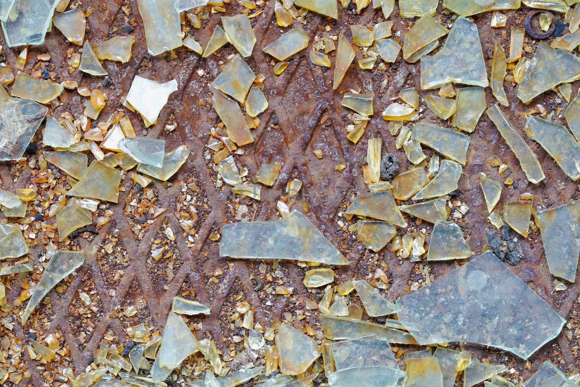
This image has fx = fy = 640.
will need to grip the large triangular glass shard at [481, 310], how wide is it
~55 millimeters
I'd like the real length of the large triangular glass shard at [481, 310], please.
~103 millimeters
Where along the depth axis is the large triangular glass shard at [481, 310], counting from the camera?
~389 millimeters
